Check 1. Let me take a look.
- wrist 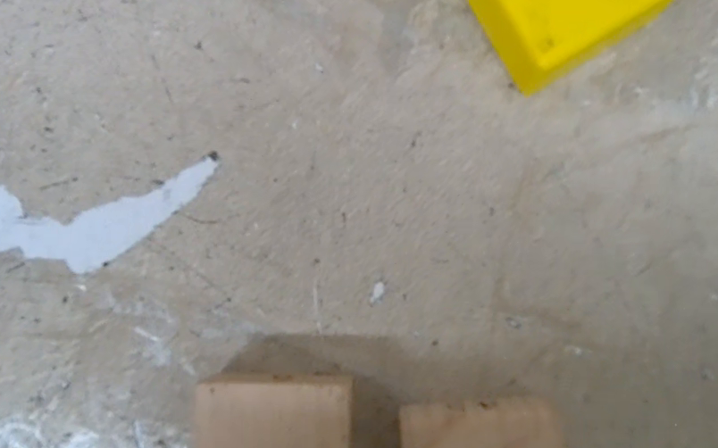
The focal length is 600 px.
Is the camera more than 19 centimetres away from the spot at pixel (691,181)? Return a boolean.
False
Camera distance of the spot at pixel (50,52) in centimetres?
11.6 centimetres
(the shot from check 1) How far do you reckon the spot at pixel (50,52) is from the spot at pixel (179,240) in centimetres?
4.2 centimetres
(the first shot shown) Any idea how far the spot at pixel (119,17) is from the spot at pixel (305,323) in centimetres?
6.4 centimetres
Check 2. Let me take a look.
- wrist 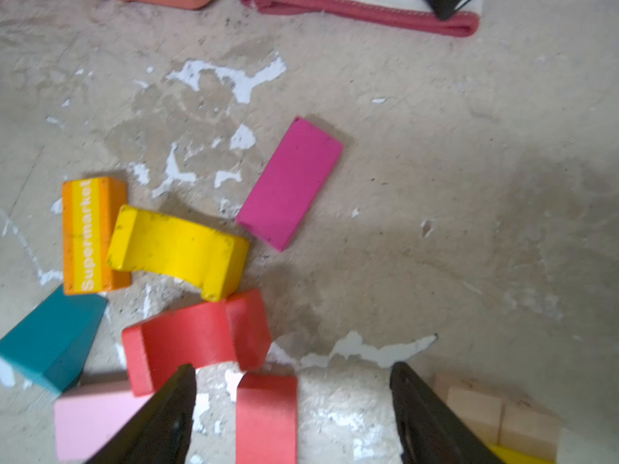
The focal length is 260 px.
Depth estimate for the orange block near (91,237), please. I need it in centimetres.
13.2 centimetres
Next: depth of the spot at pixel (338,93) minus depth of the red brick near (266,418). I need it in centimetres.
2.2 centimetres
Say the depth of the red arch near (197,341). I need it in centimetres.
12.7 centimetres
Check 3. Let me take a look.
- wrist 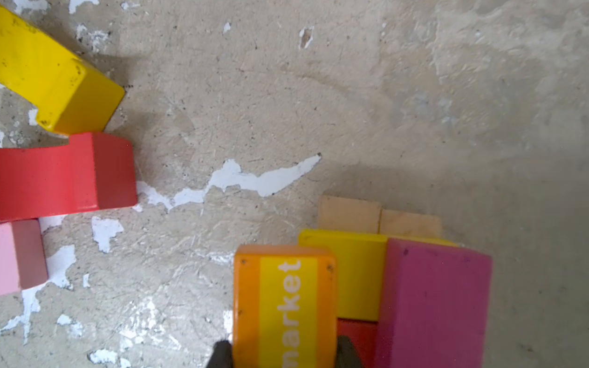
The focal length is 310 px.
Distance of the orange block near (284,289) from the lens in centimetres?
8.4 centimetres
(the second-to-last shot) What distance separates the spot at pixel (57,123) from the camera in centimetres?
15.0 centimetres
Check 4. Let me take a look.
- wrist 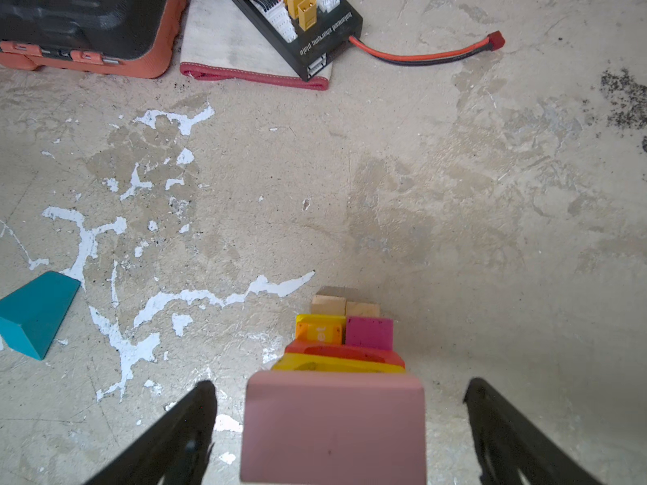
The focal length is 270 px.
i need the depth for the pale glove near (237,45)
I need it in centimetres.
24.4 centimetres
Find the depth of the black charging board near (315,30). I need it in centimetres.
22.5 centimetres
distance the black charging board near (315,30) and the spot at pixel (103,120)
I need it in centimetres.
19.8 centimetres
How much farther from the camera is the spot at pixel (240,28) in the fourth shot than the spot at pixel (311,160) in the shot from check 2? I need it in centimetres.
11.5 centimetres
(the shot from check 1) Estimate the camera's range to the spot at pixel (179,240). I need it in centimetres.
11.1 centimetres
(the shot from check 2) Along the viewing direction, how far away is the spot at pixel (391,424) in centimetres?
13.9 centimetres
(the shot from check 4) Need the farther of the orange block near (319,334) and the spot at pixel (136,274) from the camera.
The spot at pixel (136,274)
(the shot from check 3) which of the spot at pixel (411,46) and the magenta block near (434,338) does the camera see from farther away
The spot at pixel (411,46)
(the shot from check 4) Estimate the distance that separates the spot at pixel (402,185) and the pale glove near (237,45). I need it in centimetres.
18.5 centimetres
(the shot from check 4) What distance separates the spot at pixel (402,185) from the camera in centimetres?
22.4 centimetres
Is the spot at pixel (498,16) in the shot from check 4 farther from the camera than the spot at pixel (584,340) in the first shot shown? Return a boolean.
True
